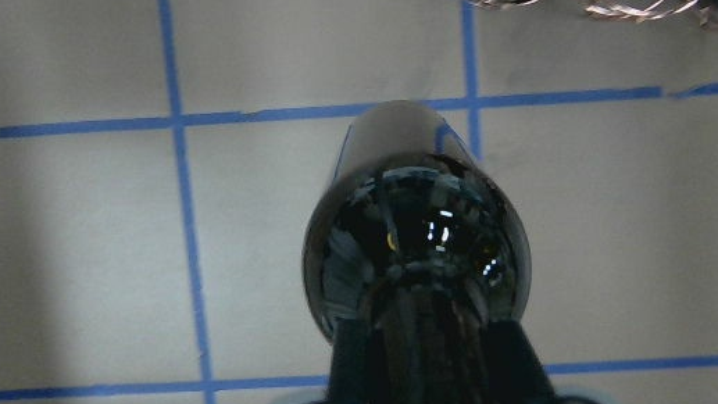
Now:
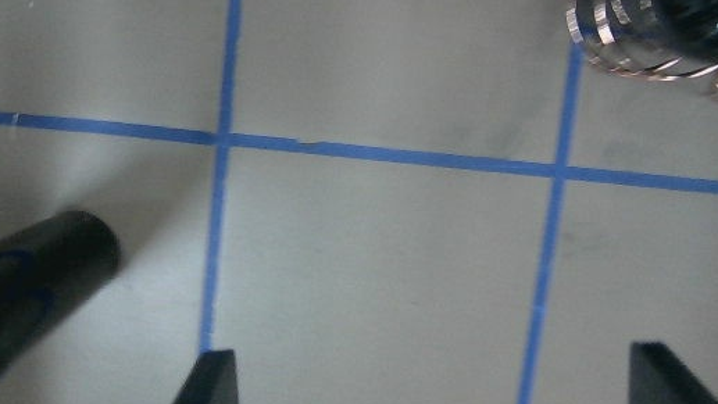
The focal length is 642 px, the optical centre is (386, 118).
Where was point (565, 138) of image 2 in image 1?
[472, 72]
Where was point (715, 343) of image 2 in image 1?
[634, 231]
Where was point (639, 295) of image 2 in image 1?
[560, 199]
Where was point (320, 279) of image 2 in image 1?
[282, 229]
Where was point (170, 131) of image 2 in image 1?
[131, 121]
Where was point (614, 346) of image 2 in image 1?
[546, 247]
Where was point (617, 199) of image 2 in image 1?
[526, 118]
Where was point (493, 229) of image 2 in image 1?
hidden
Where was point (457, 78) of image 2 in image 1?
[369, 35]
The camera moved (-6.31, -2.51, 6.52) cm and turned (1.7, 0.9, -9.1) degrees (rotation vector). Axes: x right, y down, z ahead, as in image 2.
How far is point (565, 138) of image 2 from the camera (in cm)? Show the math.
Match in image 1: (472, 72)
Lens distortion: small
Corrected for the turn = (472, 72) rotated by (-1.7, -0.9, 9.1) degrees = (466, 104)
Shift in x = 466 − 565 = -99 px
Pixels from centre = 466 − 386 = 80 px
Depth = (focal length × move right − pixels from centre × move ahead) ÷ shift = (642 × (-6.31) − 80 × 6.52) ÷ (-99) = (-4051.02 − 521.6) ÷ (-99) = -4572.62 ÷ (-99) = 46.2 cm
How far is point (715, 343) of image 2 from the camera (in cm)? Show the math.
Match in image 1: (634, 231)
Lens distortion: small
Corrected for the turn = (634, 231) rotated by (-1.7, -0.9, 9.1) degrees = (602, 287)
Shift in x = 602 − 715 = -113 px
Pixels from centre = 602 − 386 = 216 px
Depth = (focal length × move right − pixels from centre × move ahead) ÷ shift = (642 × (-6.31) − 216 × 6.52) ÷ (-113) = (-4051.02 − 1408.32) ÷ (-113) = -5459.34 ÷ (-113) = 48.3 cm
